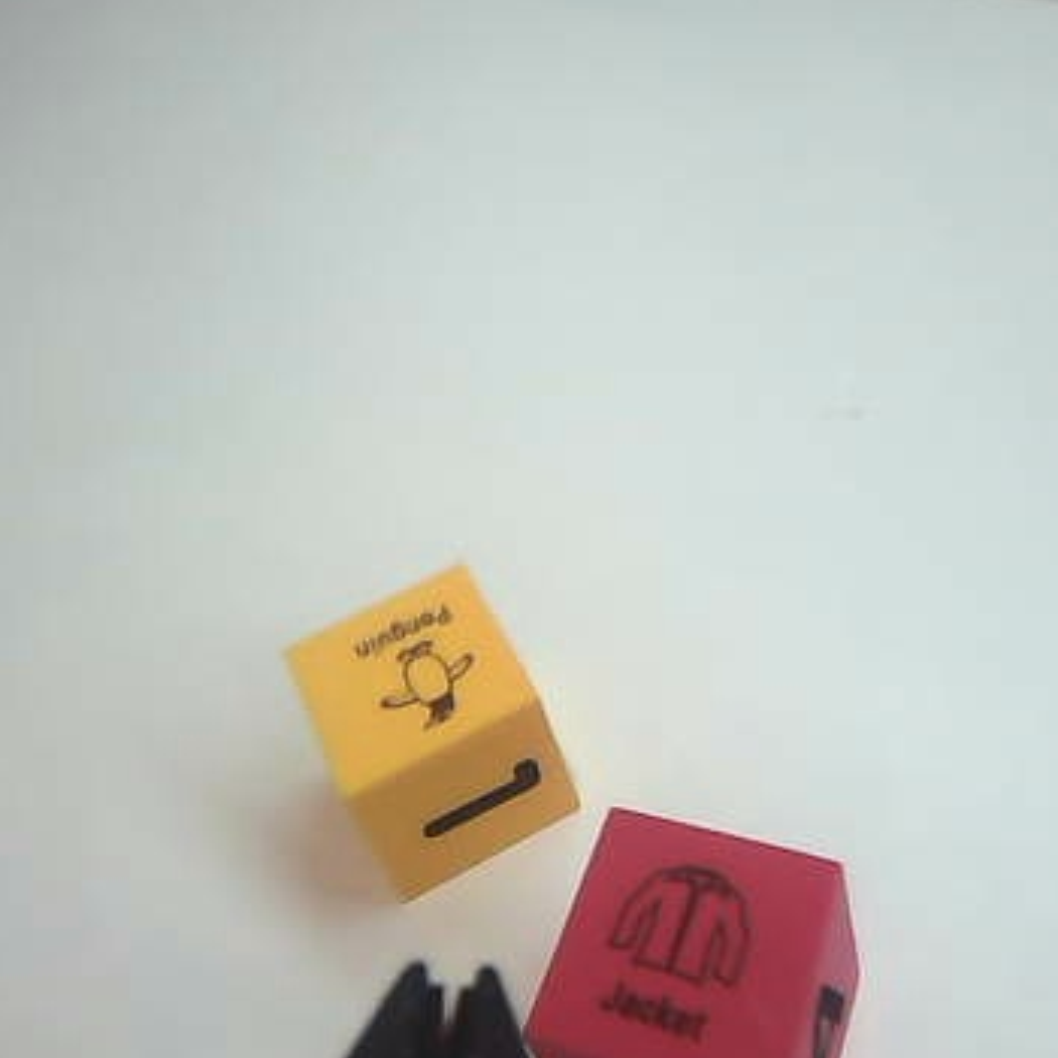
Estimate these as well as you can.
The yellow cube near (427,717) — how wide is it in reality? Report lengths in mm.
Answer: 48 mm
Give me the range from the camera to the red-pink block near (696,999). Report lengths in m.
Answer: 0.258 m
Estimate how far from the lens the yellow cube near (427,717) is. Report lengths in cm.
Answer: 31.9 cm
